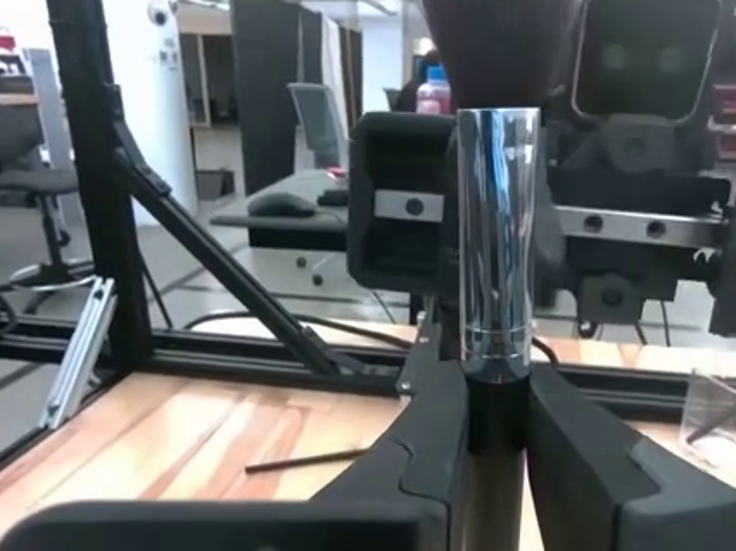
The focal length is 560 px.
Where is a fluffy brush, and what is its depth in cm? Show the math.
Position in the image: (498, 16)
Edges: (434, 41), (567, 41)
Apparent size = 567 - 434 = 133 px
Physical size ≈ 2.0 cm
Depth = focal length · physical size / apparent size = 560 · 2.0 / 133 = 8.4 cm
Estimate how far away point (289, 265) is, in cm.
349.9
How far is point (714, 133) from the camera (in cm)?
19.4
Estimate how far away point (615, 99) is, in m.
0.19
